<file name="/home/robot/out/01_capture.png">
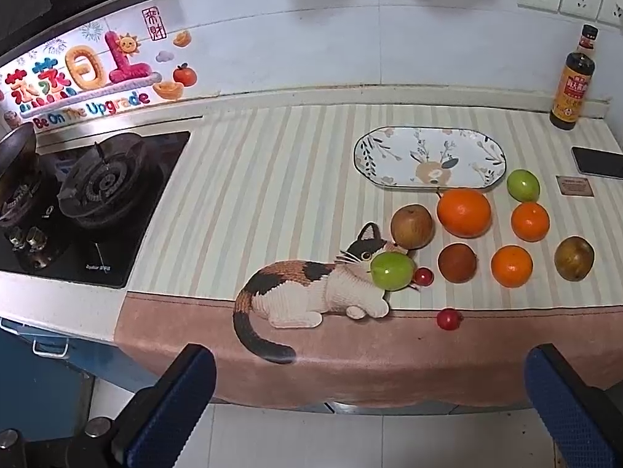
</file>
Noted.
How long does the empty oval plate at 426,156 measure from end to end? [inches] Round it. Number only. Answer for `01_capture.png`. 11
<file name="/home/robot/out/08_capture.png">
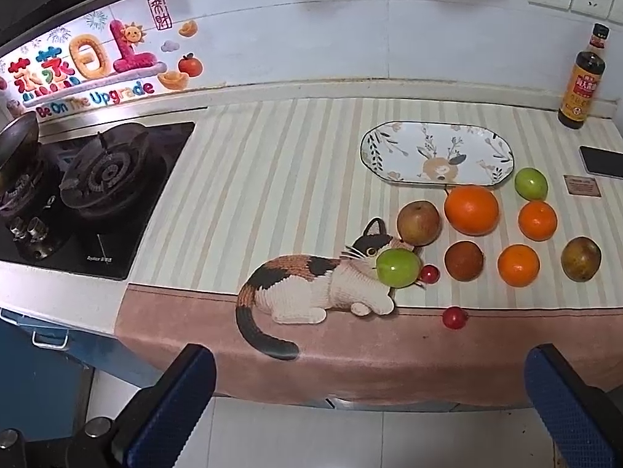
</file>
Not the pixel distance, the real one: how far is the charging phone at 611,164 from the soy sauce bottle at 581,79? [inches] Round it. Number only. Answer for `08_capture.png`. 7
